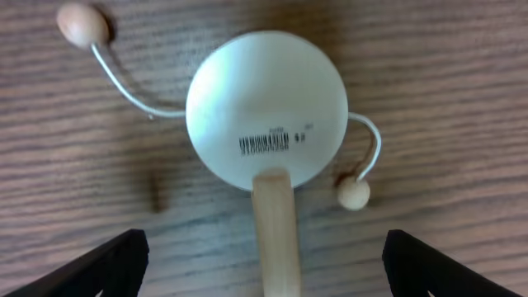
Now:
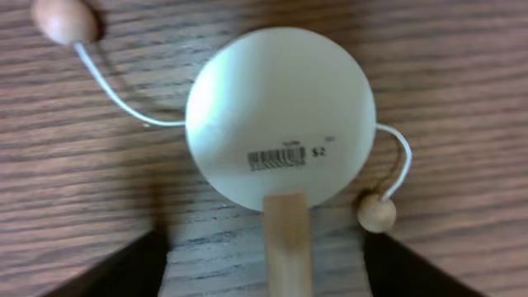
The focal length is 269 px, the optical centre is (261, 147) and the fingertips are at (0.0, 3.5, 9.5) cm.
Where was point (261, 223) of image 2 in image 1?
[251, 203]
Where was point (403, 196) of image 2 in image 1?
[377, 179]
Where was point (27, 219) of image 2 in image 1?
[43, 202]
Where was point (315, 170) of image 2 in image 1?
[297, 153]
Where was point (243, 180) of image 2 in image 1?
[236, 162]
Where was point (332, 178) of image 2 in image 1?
[312, 160]
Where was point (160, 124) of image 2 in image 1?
[162, 115]
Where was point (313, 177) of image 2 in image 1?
[296, 160]
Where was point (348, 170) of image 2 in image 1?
[325, 153]
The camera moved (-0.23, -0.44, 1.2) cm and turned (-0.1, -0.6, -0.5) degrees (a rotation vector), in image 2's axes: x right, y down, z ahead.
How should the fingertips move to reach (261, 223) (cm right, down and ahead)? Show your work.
Same point in image 1: (251, 203)
Lens distortion: small
Corrected for the turn = (251, 203) rotated by (0.1, 0.6, 0.5) degrees = (253, 202)
Shift in y = 202 - 223 = -21 px
Pixels from centre = 202 - 147 = 55 px
Depth = (focal length × move down - pixels from centre × move ahead) / shift = (269 × (-0.44) - 55 × 1.2) / (-21) = (-118.36 - 66) / (-21) = -184.36 / (-21) = 8.8 cm
Right of the camera = (x - centre x) × depth / focal length = (261 - 261) × 8.8 / 269 = 0.0 cm
Down from the camera = (y - centre y) × depth / focal length = (223 - 147) × 8.8 / 269 = 2.5 cm
From the fingertips = (right, down, depth) - fingertips = (0.0, 2.5, 8.8) - (0.0, 3.5, 9.5) = (0.0, -1.0, -0.7) cm
Would the fingertips close on that exact spot? maybe
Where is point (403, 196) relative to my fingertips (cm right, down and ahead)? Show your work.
Same point in image 1: (377, 179)
Lens distortion: small
Corrected for the turn = (377, 179) rotated by (0.1, 0.6, 0.5) degrees = (380, 180)
Shift in x = 380 - 403 = -23 px
Pixels from centre = 380 - 261 = 119 px
Depth = (focal length × move right - pixels from centre × move ahead) / shift = (269 × (-0.23) - 119 × 1.2) / (-23) = (-61.87 - 142.8) / (-23) = -204.67 / (-23) = 8.9 cm
Right of the camera = (x - centre x) × depth / focal length = (403 - 261) × 8.9 / 269 = 4.7 cm
Down from the camera = (y - centre y) × depth / focal length = (196 - 147) × 8.9 / 269 = 1.6 cm
From the fingertips = (right, down, depth) - fingertips = (4.7, 1.6, 8.9) - (0.0, 3.5, 9.5) = (4.7, -1.9, -0.6) cm
Would the fingertips close on that exact spot? no
